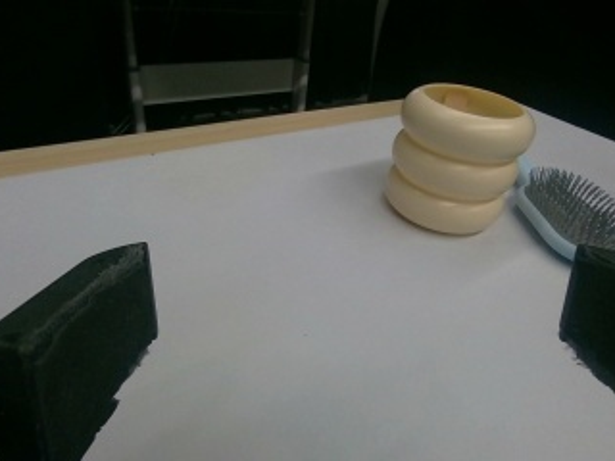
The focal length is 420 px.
Question: Quick one: depth of the surface at (185, 271)?
Answer: 275 millimetres

Question: Quick one: depth of the surface at (285, 398)?
Answer: 209 millimetres

Question: Quick one: depth of the surface at (83, 25)?
Answer: 1196 millimetres

Question: Quick one: depth of the surface at (304, 289)?
Answer: 274 millimetres

